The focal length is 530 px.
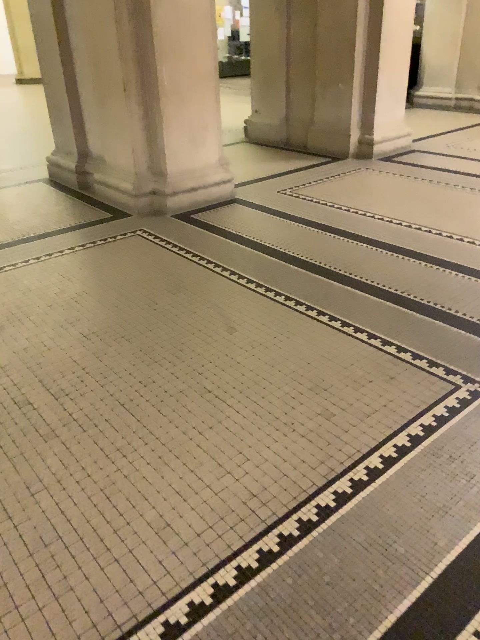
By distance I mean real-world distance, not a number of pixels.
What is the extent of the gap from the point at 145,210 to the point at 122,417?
8.57ft

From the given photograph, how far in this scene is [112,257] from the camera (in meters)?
3.52

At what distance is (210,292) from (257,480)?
1.44 metres

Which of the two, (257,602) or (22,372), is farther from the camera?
(22,372)

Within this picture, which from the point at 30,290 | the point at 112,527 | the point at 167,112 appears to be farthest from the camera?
the point at 167,112

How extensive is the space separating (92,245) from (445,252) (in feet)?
7.79

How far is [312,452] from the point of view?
183cm

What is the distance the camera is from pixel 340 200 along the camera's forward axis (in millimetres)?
4418

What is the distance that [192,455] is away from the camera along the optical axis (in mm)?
1845

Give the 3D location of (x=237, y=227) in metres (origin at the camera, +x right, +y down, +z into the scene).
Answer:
(-0.01, -0.64, 3.94)

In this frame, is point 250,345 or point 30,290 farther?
point 30,290

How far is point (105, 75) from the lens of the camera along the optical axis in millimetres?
4289

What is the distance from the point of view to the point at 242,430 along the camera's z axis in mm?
1950

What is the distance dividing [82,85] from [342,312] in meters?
3.51

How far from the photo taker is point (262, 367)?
2.31m

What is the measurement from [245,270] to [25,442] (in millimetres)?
1722

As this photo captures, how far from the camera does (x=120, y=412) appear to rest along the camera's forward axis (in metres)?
2.07

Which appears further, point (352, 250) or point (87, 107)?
point (87, 107)

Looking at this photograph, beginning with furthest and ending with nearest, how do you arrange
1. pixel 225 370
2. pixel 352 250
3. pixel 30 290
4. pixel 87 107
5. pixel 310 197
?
1. pixel 87 107
2. pixel 310 197
3. pixel 352 250
4. pixel 30 290
5. pixel 225 370

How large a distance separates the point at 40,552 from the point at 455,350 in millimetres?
1810

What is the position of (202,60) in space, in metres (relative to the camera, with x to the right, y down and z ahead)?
(-0.29, -1.98, 4.14)

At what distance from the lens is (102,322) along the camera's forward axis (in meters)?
2.72

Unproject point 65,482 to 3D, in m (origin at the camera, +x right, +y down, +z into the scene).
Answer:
(-0.58, 0.56, 1.75)
